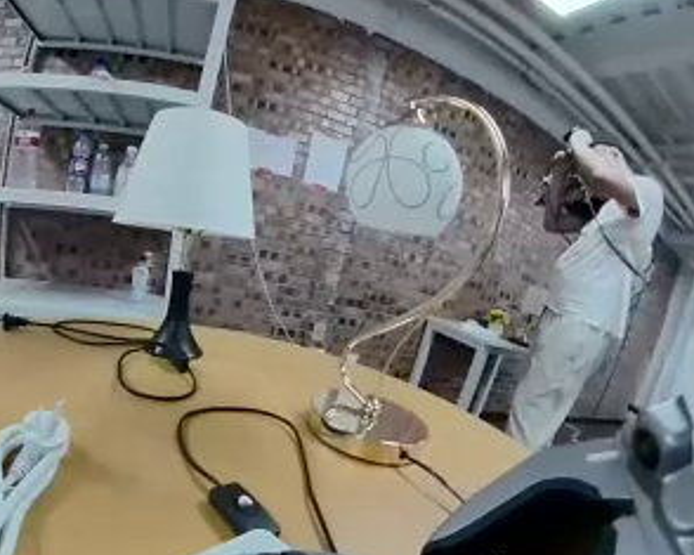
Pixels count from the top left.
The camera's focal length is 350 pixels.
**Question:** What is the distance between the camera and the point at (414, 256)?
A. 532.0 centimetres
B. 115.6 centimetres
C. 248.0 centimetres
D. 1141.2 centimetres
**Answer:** C. 248.0 centimetres

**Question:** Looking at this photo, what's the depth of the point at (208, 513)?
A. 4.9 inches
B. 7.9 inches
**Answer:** B. 7.9 inches

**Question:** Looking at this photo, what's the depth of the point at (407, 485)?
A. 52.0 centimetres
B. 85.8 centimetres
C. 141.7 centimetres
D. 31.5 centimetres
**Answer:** D. 31.5 centimetres

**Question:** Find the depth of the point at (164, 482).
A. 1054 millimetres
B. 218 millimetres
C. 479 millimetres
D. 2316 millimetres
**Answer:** B. 218 millimetres

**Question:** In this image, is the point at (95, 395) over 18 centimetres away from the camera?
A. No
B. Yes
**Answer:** B. Yes

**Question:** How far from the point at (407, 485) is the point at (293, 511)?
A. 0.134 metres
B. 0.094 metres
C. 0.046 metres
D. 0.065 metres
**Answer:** A. 0.134 metres

